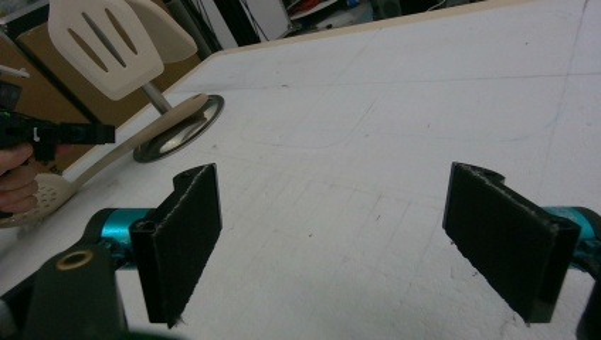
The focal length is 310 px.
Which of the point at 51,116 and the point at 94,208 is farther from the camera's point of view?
the point at 51,116

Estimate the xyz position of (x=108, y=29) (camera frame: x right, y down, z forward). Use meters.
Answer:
(-0.212, -0.155, 0.337)

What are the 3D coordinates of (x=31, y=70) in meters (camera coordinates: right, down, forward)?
(-1.307, -0.484, 1.489)

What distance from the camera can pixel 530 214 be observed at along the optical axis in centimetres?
6.5

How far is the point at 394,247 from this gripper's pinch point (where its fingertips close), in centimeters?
8.1

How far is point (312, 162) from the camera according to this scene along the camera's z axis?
254 millimetres

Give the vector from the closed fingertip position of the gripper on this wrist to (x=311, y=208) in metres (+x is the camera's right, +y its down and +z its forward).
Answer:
(-0.001, 0.021, 0.105)

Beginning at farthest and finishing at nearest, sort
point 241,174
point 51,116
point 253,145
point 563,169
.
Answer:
point 51,116 → point 253,145 → point 241,174 → point 563,169

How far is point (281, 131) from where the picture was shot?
1.023 feet

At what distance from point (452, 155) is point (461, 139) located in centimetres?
1.5

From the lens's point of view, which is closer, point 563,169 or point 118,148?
point 563,169

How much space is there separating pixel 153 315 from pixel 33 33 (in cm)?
200.1

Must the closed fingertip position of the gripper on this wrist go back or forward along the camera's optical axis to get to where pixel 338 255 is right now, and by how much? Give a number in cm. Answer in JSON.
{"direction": "forward", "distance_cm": 6.8}

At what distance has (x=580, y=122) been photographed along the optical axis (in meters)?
0.18

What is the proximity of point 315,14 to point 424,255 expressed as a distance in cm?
301.8

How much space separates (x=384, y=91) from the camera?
286 mm

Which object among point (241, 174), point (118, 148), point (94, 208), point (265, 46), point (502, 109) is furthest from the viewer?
point (265, 46)

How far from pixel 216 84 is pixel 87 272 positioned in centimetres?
49.6

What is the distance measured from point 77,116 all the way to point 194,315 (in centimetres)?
188.6

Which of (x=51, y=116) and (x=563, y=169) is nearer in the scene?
(x=563, y=169)

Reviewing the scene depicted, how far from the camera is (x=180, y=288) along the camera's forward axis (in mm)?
76

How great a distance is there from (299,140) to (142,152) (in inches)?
9.76

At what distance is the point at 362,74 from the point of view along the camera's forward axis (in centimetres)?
32.8

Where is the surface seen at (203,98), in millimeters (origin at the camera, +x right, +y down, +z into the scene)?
(-136, -99, 431)

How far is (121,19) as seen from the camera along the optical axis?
0.34m

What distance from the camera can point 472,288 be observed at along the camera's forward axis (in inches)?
5.49

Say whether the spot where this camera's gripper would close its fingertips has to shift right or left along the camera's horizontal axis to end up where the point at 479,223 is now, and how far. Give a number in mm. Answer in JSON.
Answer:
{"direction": "right", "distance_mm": 39}
